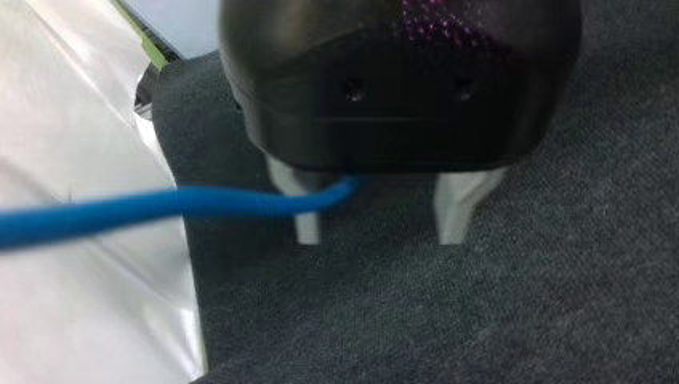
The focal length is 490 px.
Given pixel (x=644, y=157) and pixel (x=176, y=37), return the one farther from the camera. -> pixel (x=176, y=37)
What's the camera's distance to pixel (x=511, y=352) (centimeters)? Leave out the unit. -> 36.5
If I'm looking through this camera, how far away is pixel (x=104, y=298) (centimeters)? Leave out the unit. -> 44.1
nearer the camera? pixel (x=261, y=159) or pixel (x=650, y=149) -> pixel (x=650, y=149)
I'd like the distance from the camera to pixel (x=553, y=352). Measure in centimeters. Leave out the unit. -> 35.4
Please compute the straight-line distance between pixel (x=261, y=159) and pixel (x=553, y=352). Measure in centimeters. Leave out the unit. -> 44.1
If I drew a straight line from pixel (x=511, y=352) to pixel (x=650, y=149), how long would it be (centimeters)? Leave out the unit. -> 20.2
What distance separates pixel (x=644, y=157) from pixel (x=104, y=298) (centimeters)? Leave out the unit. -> 47.8
